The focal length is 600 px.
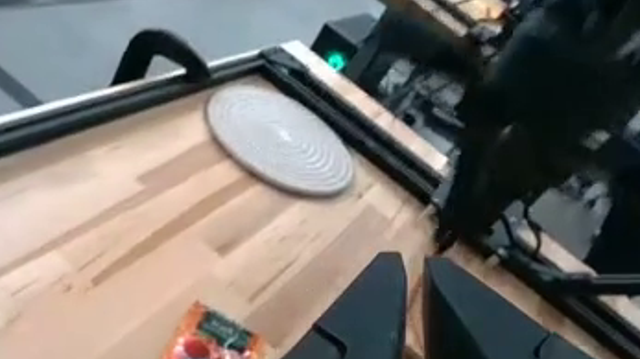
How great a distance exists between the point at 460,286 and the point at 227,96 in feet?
2.277

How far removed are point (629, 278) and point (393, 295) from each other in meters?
0.766

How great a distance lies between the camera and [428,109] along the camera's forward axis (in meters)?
2.812

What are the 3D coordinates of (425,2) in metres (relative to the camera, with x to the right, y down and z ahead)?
(0.334, -0.559, 1.868)

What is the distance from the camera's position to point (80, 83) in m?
2.180

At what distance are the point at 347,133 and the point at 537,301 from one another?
0.345 metres

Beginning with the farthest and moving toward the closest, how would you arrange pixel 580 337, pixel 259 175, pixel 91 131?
pixel 580 337, pixel 259 175, pixel 91 131

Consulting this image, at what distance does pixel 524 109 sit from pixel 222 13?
3.128 m

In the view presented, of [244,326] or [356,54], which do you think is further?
[356,54]

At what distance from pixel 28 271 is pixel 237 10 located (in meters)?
3.098

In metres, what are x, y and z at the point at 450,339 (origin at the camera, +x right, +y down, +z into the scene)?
(0.019, 0.023, 0.083)

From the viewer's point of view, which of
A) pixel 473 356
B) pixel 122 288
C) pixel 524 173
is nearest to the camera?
pixel 473 356

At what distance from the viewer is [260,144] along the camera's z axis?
0.710 metres

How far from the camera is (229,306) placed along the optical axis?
1.677 ft

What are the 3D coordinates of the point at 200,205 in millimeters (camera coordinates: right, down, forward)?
(-115, 25, 590)

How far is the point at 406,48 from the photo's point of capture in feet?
1.100

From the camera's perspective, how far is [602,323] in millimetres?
780

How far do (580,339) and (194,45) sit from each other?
2.425 m

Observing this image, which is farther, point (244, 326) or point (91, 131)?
point (91, 131)

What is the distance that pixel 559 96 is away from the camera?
273mm

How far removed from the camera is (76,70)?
222.7 cm

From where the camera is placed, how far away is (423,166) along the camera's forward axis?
0.870 metres
